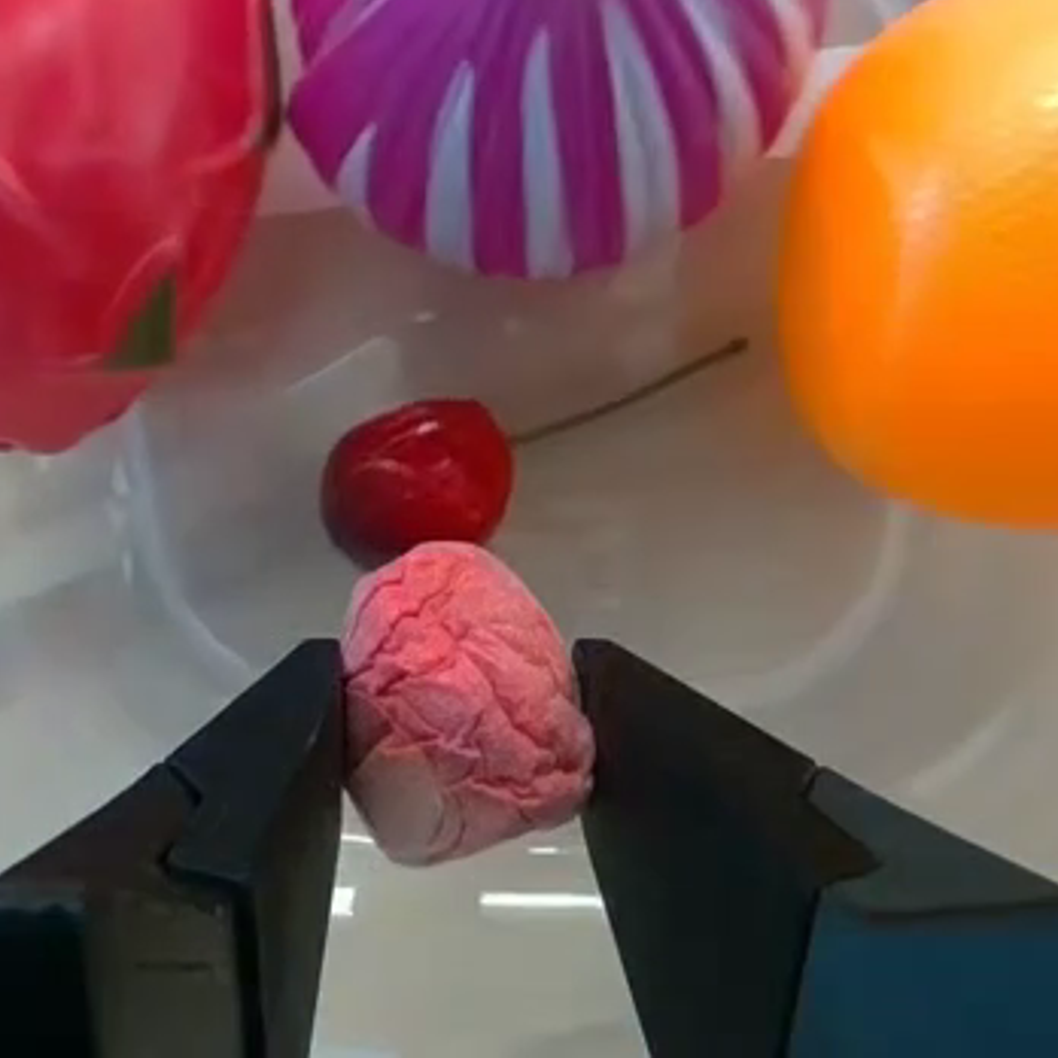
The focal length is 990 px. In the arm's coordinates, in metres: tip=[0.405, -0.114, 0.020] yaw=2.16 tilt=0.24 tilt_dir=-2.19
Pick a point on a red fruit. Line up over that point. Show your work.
Red fruit: pixel (421, 463)
Spot straight below the gripper: (475, 690)
Offset right in the image: about -0.006 m
Offset up in the image: about 0.025 m
Image right, in the arm's axes = (cos(yaw), sin(yaw)) = (cos(2.16), sin(2.16)) = (-0.556, 0.831)
Image up, in the arm's axes = (-sin(yaw), cos(yaw)) = (-0.831, -0.556)
Move = offset right * image right + offset up * image up = -0.006 * (-0.556, 0.831) + 0.025 * (-0.831, -0.556) = (-0.017, -0.019) m
Target = tip + move = (0.405, -0.114) + (-0.017, -0.019) = (0.388, -0.133) m
Distance to move = sqrt((-0.017)^2 + (-0.019)^2) = 0.025 m
Lined up already (within 0.02 m)? 0.025 >= 0.02, so no
